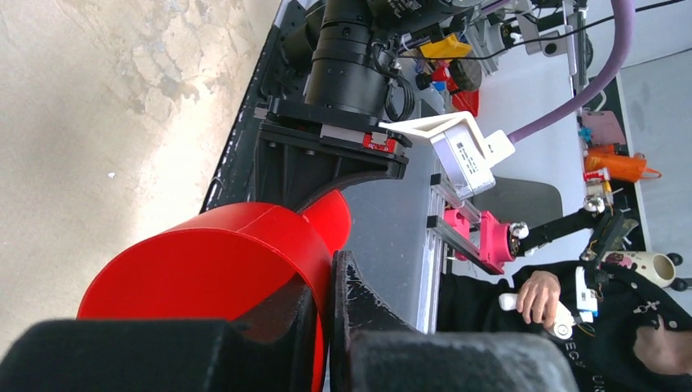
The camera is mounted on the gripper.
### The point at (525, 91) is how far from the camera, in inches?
roughly 110.4 inches

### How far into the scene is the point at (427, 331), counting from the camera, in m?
roughly 0.033 metres

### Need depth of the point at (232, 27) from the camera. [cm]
roughly 48.0 centimetres

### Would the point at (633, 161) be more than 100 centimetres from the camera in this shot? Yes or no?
yes

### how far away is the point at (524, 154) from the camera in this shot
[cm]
roughly 259.6 centimetres

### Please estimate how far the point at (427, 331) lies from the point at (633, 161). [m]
roughly 2.988 metres

